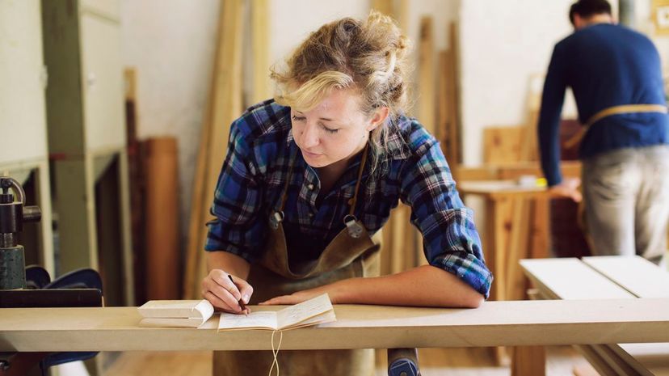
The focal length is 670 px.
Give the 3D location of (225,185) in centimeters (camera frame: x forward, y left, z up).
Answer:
(196, 32, 1)

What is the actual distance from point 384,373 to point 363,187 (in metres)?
1.99

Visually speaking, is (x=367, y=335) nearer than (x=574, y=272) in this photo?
Yes

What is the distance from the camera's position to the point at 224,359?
2.06 meters

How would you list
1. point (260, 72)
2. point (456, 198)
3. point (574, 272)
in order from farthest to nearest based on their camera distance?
point (260, 72) > point (574, 272) > point (456, 198)

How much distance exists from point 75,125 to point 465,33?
8.16ft

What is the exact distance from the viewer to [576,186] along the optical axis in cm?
370

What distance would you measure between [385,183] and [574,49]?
6.43 feet

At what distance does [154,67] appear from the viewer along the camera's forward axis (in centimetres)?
466

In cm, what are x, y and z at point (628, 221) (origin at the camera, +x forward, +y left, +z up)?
(332, -146, -16)

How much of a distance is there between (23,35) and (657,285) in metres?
2.50

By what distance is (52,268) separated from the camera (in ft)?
9.86

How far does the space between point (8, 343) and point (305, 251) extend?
913 mm

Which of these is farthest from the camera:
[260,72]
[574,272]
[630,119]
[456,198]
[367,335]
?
[260,72]

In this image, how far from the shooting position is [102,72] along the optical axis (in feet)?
12.6

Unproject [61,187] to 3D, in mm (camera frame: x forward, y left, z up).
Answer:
(3463, 1415, 4)

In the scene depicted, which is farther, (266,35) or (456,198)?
(266,35)

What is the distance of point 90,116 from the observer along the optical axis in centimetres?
357

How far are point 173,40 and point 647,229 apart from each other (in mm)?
3221

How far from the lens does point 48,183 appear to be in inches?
114

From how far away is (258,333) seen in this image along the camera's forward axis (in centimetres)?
152

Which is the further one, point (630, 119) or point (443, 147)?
point (443, 147)

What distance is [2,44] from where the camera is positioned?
2518mm
